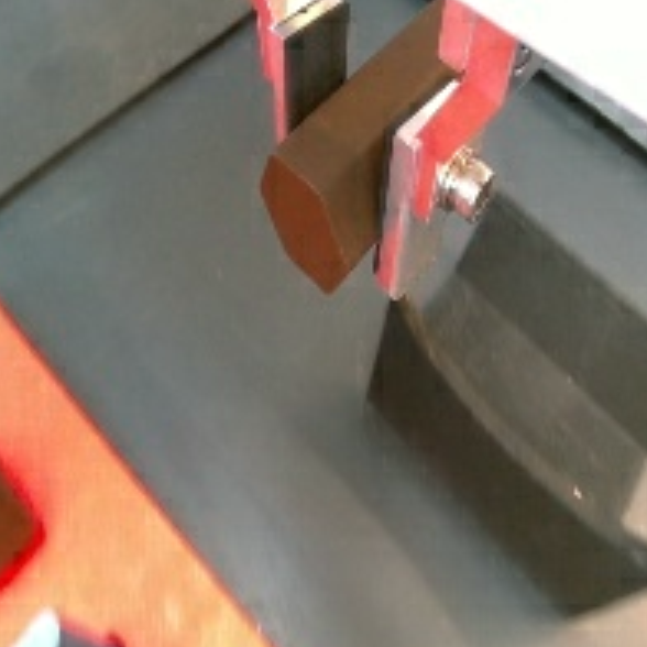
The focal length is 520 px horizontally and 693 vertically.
Prompt: How far does pixel 638,523 lie from the point of view of this shot? Use centimetres. Tell me briefly.
Response: 24.7 centimeters, roughly.

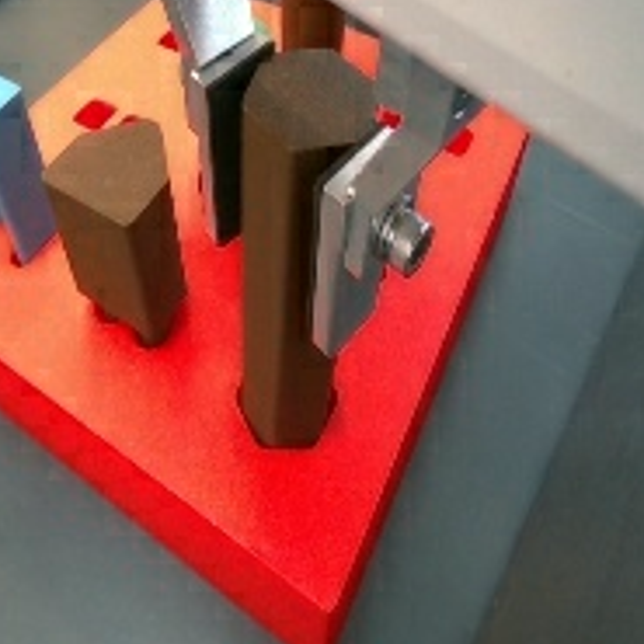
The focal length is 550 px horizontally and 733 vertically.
Prompt: How far does pixel 315,123 lie from the point of view of this shot? Use centimetres. Tell me briefly.
Response: 13.1 centimeters, roughly.

